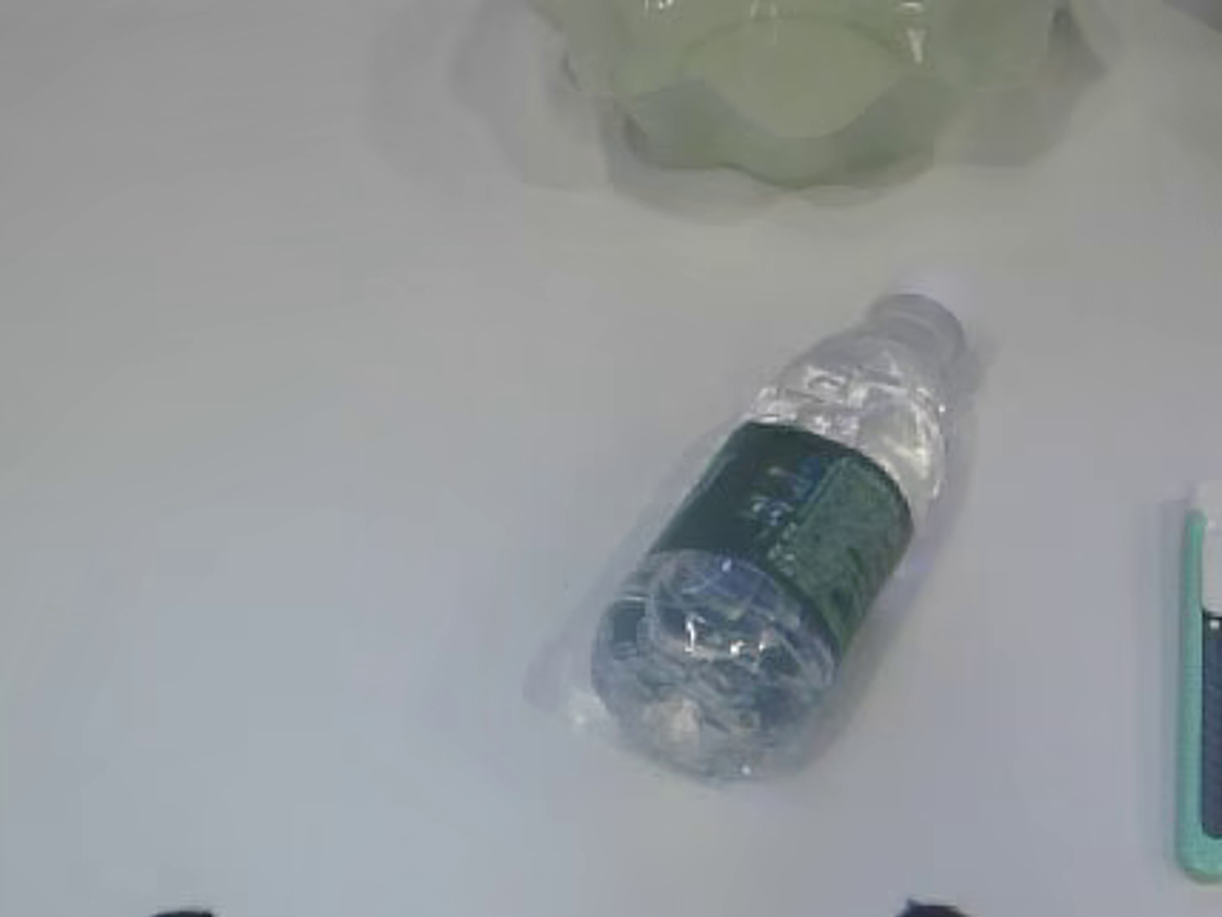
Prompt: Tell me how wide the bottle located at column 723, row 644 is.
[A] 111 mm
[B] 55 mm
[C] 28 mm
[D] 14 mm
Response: [B]

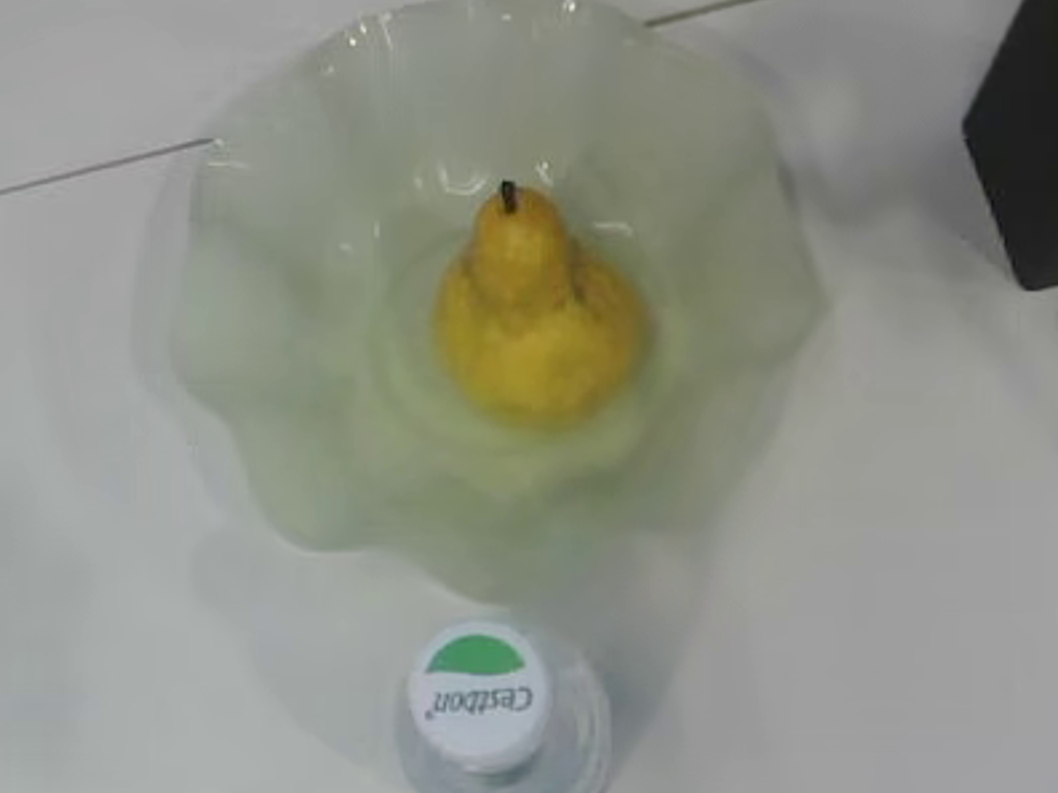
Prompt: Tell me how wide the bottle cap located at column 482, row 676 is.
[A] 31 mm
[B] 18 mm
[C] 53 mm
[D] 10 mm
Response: [A]

